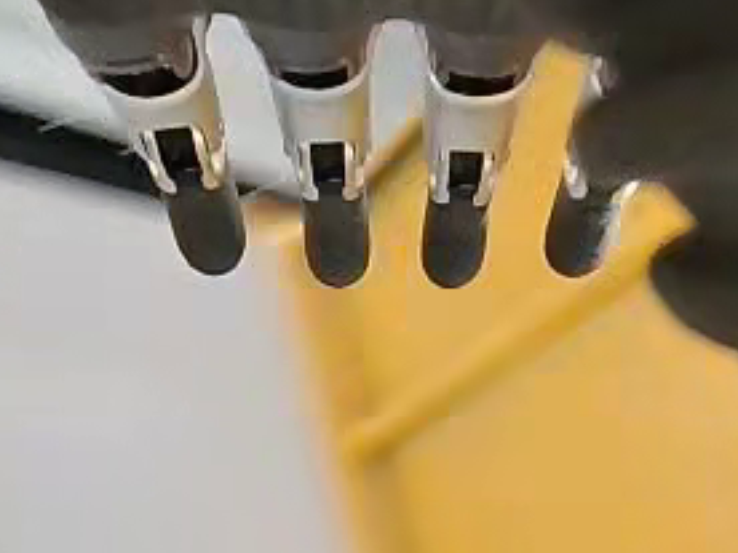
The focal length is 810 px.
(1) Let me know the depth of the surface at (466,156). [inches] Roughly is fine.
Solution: 6
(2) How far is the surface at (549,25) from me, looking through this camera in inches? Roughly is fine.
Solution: 3
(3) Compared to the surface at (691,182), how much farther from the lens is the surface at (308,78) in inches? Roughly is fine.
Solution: 3
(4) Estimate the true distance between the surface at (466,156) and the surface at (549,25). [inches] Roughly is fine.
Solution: 3
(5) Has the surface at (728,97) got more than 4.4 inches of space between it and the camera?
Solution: nope
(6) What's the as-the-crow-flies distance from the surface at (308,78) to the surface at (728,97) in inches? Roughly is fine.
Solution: 4
